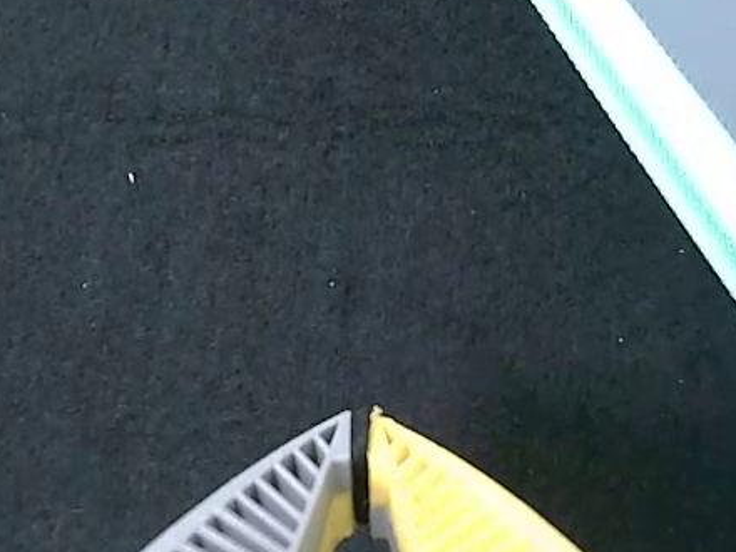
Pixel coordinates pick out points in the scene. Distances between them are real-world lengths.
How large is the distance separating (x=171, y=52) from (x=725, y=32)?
0.431 ft

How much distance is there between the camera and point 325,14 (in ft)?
0.632

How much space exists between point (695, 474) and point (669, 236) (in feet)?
0.161

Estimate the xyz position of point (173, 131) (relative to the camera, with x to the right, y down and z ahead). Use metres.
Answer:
(-0.047, -0.035, 0.188)

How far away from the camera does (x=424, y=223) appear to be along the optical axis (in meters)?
0.169

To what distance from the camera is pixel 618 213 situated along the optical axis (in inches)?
6.38

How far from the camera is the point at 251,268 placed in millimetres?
172

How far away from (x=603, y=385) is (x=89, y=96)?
142 millimetres

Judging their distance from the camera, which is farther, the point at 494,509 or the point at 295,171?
the point at 295,171

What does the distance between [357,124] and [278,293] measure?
0.146 feet

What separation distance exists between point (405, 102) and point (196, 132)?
0.051 metres

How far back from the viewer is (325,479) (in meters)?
0.107

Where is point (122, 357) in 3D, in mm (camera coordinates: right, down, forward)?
(-54, 18, 170)

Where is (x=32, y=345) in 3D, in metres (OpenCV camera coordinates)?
(-0.075, 0.016, 0.175)

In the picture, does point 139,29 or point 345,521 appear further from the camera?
point 139,29

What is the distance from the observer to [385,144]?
177mm

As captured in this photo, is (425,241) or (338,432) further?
(425,241)

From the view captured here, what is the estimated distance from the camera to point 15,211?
0.617 feet

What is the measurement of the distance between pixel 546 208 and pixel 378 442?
7.2cm

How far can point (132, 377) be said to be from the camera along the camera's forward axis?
6.61 inches

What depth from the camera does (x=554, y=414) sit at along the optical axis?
0.150 meters
